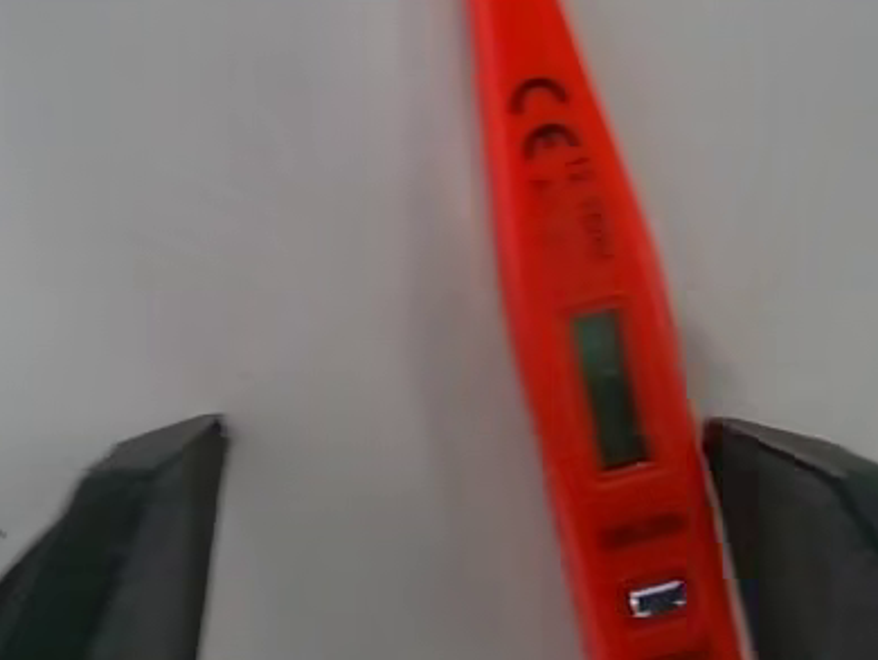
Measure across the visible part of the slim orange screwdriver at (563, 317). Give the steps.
True span ~ 1.6 cm
Opposite edges: (509, 329), (663, 295)
Apparent span = sqrt((663 - 509)**2 + (329 - 295)**2) = 158 px
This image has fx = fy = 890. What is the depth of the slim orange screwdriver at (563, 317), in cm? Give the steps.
Distance from the camera = focal length * true span / apparent span = 890 * 1.6 / 158 = 9.0 cm
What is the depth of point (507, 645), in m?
0.104
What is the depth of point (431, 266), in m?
0.097
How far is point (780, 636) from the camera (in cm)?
8.9
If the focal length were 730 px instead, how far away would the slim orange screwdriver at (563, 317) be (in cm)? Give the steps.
Distance from the camera = focal length * true span / apparent span = 730 * 1.6 / 158 = 7.4 cm
